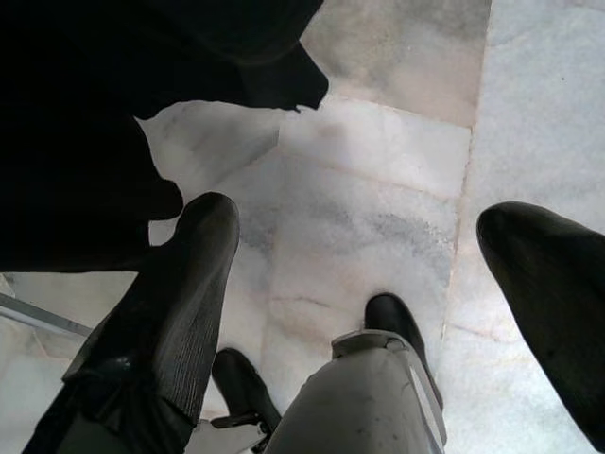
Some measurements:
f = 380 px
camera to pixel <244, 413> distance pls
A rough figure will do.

59 cm

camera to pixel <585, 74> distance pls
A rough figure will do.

53 cm

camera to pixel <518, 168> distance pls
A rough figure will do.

54 cm

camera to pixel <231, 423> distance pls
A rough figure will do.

58 cm

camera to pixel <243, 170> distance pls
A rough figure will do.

64 cm

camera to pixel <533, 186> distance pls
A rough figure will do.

54 cm

